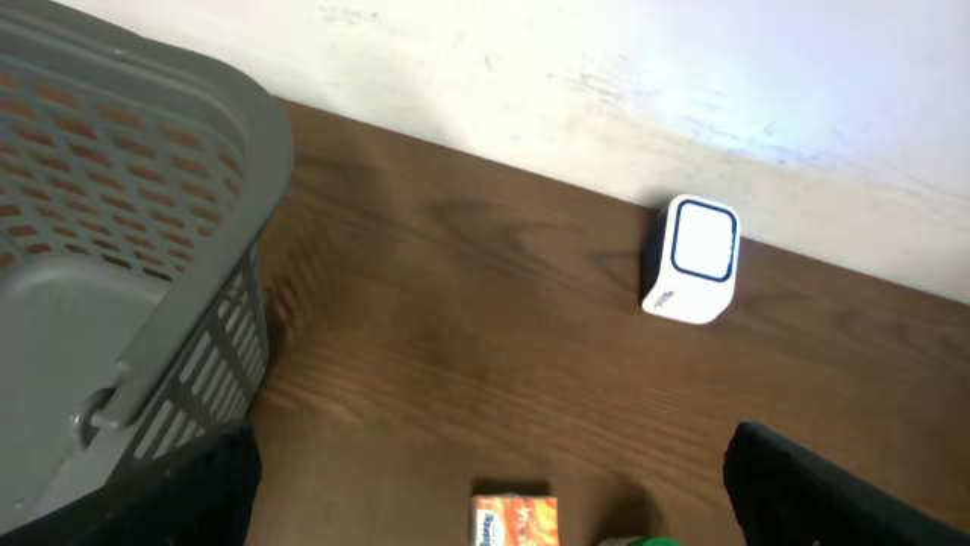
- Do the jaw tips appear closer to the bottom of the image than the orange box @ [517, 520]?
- No.
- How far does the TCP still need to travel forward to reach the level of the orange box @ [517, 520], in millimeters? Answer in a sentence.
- To be level with the orange box @ [517, 520], the gripper must still advance 202 mm.
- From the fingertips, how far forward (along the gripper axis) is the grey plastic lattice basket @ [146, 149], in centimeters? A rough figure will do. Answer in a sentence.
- The fingertips would come level with the grey plastic lattice basket @ [146, 149] after a forward move of 25 cm.
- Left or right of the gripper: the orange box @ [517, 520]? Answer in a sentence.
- Measured against the claw, the orange box @ [517, 520] lies right.
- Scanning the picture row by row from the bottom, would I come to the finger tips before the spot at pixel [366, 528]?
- No.
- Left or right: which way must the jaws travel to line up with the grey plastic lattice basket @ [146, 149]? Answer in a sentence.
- The side of the gripper that the grey plastic lattice basket @ [146, 149] is on is the left.
